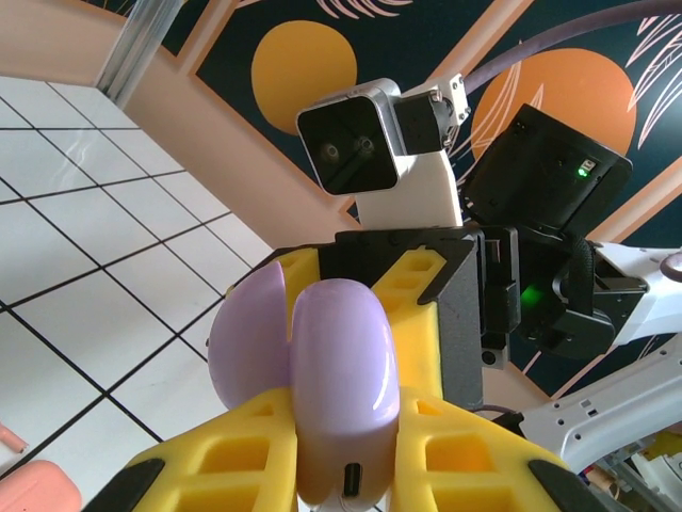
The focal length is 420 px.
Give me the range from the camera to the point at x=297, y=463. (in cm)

Around 7.2 centimetres.

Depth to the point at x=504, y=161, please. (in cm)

Around 22.3 centimetres.

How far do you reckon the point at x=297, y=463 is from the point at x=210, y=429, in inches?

Around 0.6 inches.

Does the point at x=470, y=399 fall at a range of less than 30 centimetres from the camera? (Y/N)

Y.

